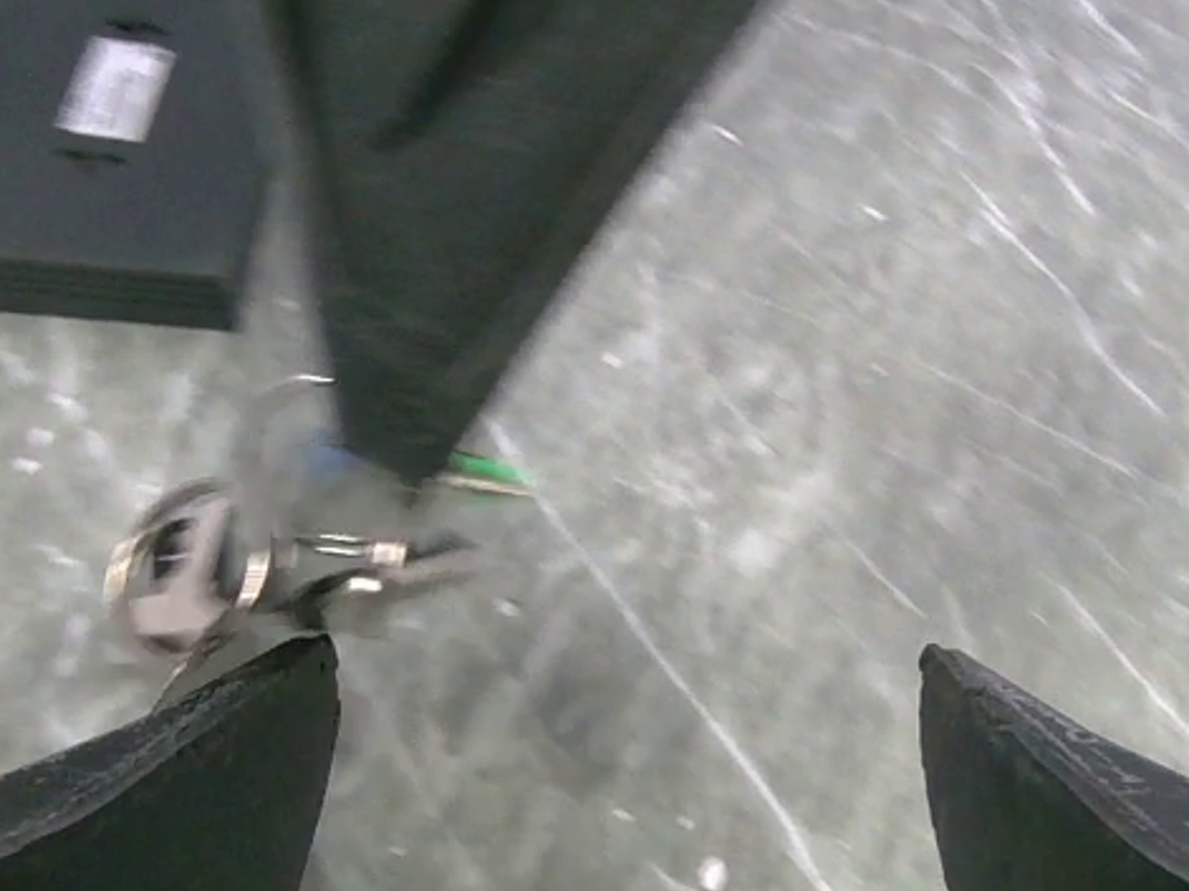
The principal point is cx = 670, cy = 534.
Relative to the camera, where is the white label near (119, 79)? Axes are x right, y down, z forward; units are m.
(-0.182, -0.151, 0.357)
